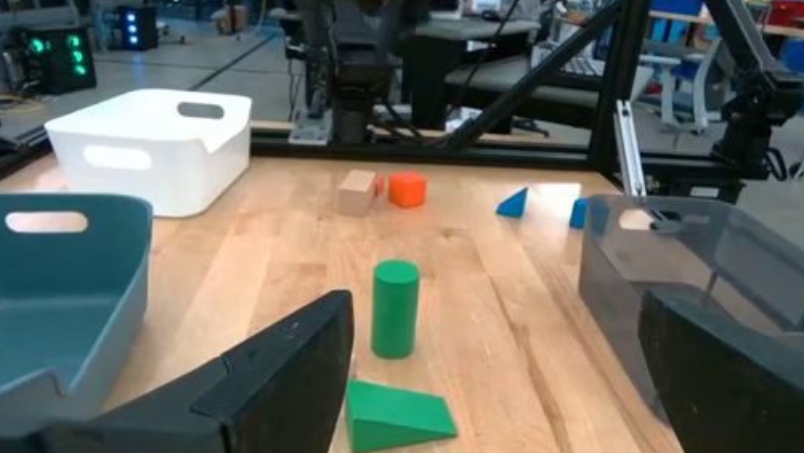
If the image were displayed upside down on a monitor, which of the green wedge or the green cylinder located at (395,307) would a viewer see further down the screen?
The green cylinder.
Scanning the photo bottom row first and moving up, which gets encountered earlier, the green cylinder located at (395,307) or the green wedge?
The green wedge.
